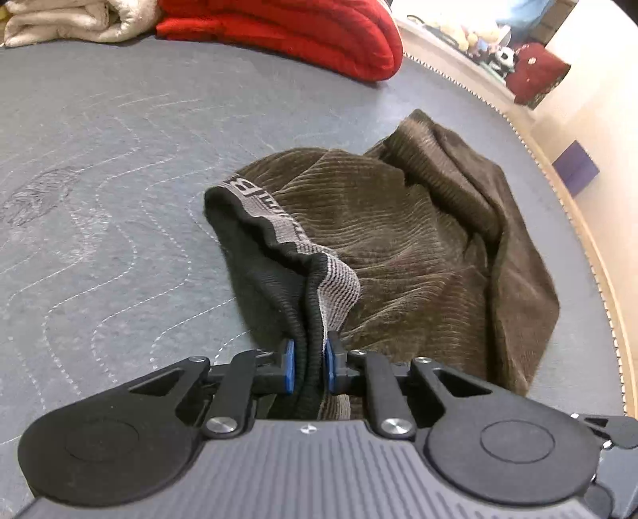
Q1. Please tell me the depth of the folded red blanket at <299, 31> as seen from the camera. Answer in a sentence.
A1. Looking through the camera, the folded red blanket at <299, 31> is about 53.9 cm away.

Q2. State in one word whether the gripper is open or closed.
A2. Closed

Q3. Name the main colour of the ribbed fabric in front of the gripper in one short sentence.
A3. The ribbed fabric is mainly dark brown.

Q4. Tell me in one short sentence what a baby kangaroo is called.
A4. A baby kangaroo is called a joey.

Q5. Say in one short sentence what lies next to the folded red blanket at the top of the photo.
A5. A folded cream-coloured blanket lies next to the red one.

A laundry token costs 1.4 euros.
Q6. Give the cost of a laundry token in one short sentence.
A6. A laundry token costs 1.4 euros.

